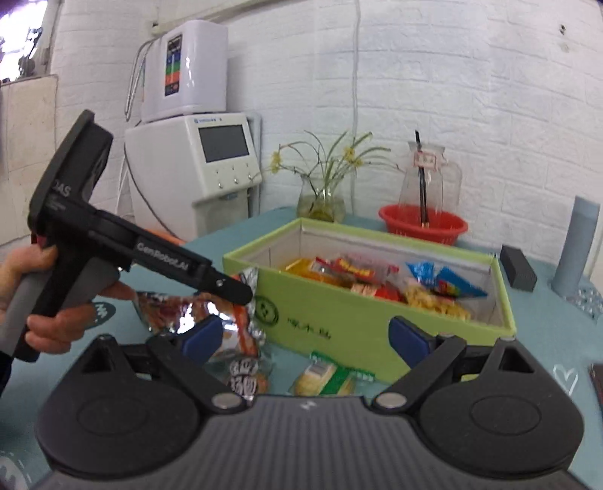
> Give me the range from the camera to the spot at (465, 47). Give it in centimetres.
Approximately 43.2 cm.
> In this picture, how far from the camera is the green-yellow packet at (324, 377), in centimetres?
Its depth is about 22.7 cm.
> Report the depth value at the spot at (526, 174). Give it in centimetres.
46.8 cm.
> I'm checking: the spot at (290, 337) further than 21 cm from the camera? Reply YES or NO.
YES
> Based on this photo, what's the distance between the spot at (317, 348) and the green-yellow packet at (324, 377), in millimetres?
I'd say 41 mm.
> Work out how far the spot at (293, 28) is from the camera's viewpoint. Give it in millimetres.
About 607 mm.
